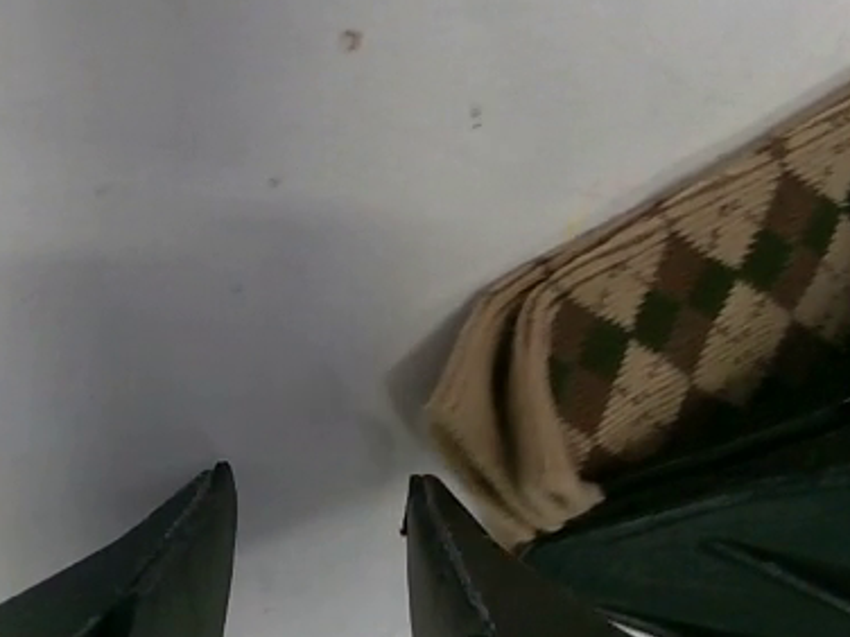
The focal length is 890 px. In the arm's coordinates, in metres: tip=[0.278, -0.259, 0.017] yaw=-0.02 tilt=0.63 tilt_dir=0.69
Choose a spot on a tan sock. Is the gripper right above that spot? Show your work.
Tan sock: at (634, 335)
Going straight down, the gripper lands at: (292, 462)
Gap right in the image ≈ 0.067 m
Gap up in the image ≈ 0.015 m
Image right, in the arm's axes = (cos(yaw), sin(yaw)) = (cos(-0.02), sin(-0.02)) = (1.000, -0.020)
Image up, in the arm's axes = (-sin(yaw), cos(yaw)) = (0.020, 1.000)
Move = gap right × image right + gap up × image up = 0.067 × (1.000, -0.020) + 0.015 × (0.020, 1.000) = (0.067, 0.014) m
Target = tip + move = (0.278, -0.259) + (0.067, 0.014) = (0.345, -0.245) m
Length of the move = √(0.067² + 0.014²) = 0.068 m
Lined up (within 0.02 m)? 0.068 ≥ 0.02, so no
